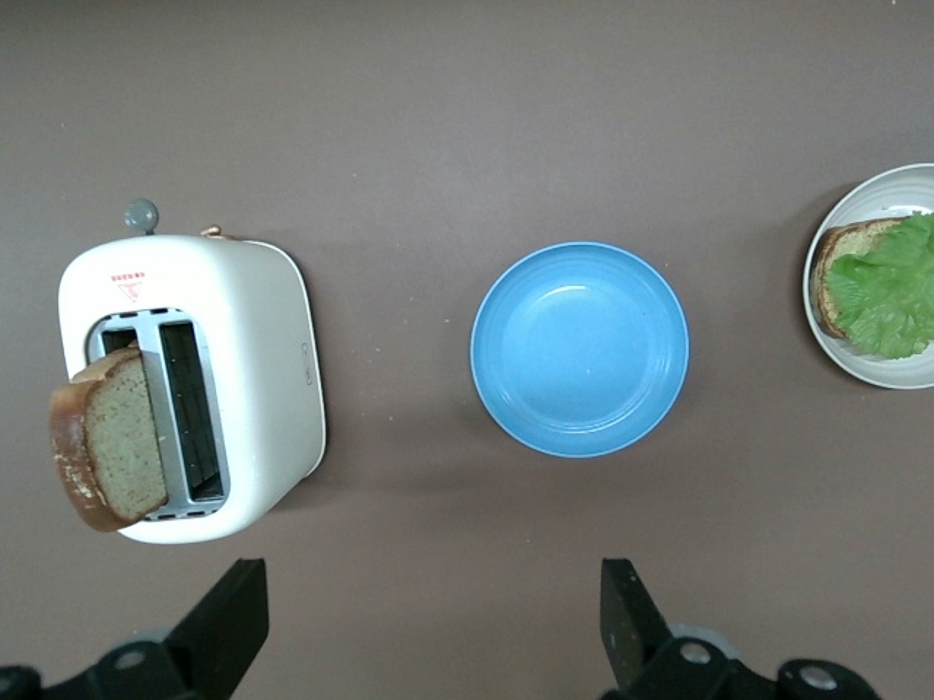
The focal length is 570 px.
(1) True or false: the blue plate seen at x=578, y=341 is not smaller than the tan bread slice seen at x=105, y=444 in real life? Return JSON.
Solution: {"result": "true"}
(2) If a slot were just wide enough for the blue plate seen at x=578, y=341 to pass through, could the tan bread slice seen at x=105, y=444 pass through it too? Return JSON.
Solution: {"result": "yes"}
